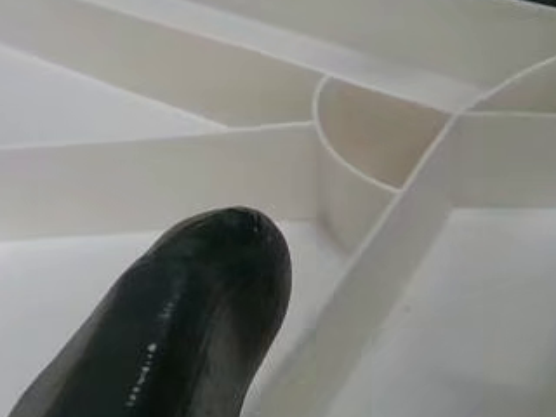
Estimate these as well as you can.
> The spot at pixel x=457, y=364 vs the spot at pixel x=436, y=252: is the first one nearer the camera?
yep
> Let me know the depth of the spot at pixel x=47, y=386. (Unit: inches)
2.7 in
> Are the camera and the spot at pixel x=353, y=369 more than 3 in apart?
yep
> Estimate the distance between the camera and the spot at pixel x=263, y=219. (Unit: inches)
4.1 in
